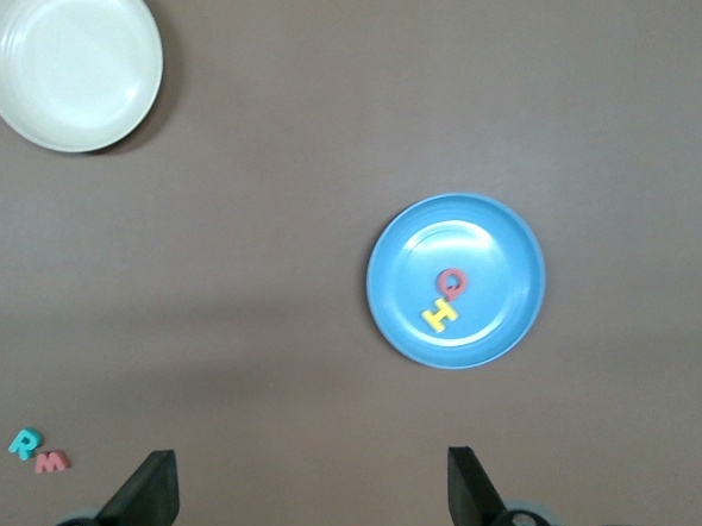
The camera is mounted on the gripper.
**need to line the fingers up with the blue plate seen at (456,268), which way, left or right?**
right

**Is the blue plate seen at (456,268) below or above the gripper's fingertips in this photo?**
above

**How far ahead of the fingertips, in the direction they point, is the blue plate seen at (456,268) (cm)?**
37.0 centimetres

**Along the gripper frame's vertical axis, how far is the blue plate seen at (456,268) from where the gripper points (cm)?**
3.9 centimetres up

